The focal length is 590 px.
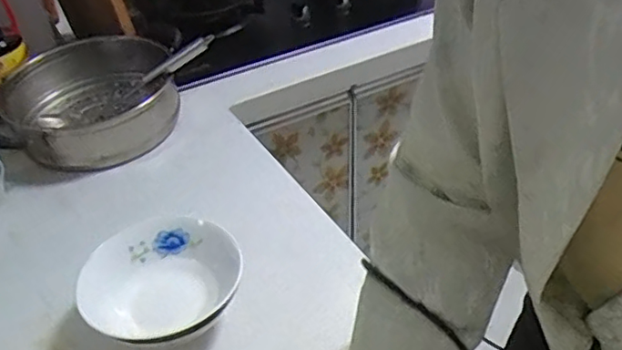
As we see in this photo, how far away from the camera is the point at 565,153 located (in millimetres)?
272

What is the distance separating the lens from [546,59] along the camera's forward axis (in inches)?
10.07

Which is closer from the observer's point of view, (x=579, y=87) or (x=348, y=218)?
(x=579, y=87)

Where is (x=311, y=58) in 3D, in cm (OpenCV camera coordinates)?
(0.2, -20.6, 103.4)

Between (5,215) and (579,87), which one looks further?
(5,215)

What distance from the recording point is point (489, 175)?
0.34 m

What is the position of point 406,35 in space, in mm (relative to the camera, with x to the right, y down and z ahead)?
(182, -266, 1108)

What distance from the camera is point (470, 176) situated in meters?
0.36

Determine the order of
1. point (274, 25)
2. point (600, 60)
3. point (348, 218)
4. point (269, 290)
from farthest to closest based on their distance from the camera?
1. point (348, 218)
2. point (274, 25)
3. point (269, 290)
4. point (600, 60)

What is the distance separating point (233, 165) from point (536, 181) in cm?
57.9

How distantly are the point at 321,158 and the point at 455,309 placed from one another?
2.558 ft

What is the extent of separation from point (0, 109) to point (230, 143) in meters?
0.36

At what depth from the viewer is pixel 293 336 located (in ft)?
1.96

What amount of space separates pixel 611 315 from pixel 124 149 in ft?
2.23

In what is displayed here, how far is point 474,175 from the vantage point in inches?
13.90

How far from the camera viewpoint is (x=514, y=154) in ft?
1.01

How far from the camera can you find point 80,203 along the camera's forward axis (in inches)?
31.42

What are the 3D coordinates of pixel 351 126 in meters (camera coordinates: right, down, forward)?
(0.082, -0.097, 1.167)

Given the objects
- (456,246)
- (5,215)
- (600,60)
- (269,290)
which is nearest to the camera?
(600,60)

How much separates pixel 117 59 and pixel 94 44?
0.265 ft

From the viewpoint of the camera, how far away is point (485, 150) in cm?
32.3

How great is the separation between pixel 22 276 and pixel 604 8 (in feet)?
2.28

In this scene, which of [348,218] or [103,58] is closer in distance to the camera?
[103,58]
